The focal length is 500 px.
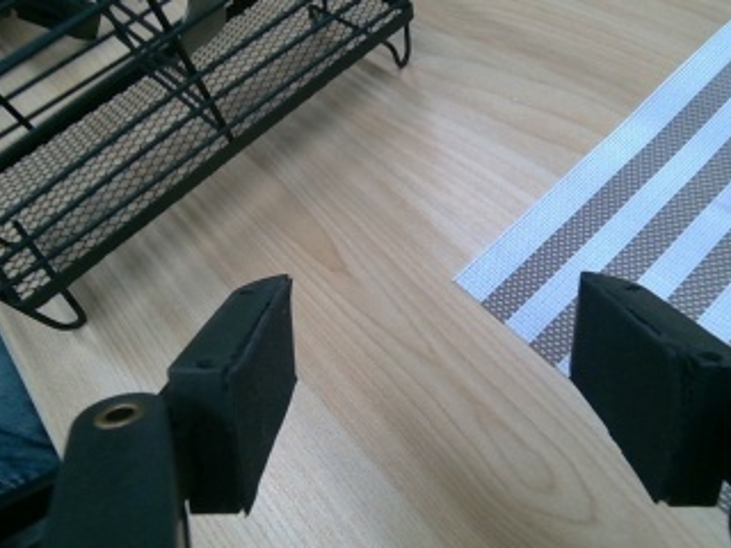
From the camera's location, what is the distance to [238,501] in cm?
7.3

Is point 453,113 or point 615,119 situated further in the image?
point 453,113

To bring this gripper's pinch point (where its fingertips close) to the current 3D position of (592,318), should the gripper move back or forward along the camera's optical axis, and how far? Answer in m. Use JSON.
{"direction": "back", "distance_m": 0.020}

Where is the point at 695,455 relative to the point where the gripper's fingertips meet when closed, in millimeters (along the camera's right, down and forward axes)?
(32, 20, -43)

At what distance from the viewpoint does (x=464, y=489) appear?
0.492ft

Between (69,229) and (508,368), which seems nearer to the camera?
(508,368)

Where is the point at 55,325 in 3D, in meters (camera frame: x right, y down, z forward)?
(-0.121, 0.020, 0.201)

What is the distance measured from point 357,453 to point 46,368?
5.14 inches

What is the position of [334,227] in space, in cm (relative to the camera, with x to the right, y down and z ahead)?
(-1.2, -1.9, 20.8)

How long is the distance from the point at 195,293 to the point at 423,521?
0.404ft

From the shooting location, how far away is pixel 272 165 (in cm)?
23.2

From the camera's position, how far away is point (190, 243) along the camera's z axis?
0.219 metres

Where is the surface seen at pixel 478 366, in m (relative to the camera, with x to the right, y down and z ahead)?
(0.039, 0.032, 0.167)

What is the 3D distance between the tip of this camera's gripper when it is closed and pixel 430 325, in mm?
68

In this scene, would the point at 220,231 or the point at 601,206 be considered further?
the point at 220,231

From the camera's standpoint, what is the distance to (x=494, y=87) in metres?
0.229

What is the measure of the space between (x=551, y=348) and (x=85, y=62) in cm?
31.1

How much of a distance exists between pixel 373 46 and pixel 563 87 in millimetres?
88

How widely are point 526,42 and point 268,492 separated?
22.9cm

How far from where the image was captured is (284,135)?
0.240 metres

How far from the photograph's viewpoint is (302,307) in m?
0.192

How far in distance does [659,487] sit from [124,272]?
0.689ft

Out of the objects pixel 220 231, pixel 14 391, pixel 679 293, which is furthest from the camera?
pixel 14 391

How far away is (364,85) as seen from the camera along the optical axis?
0.247m

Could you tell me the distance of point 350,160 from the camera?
22.4 cm

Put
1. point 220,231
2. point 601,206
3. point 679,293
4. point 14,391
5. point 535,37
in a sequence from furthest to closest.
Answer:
1. point 14,391
2. point 535,37
3. point 220,231
4. point 601,206
5. point 679,293

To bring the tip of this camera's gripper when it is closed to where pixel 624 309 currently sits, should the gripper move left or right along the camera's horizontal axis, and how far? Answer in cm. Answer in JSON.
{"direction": "right", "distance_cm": 2.8}
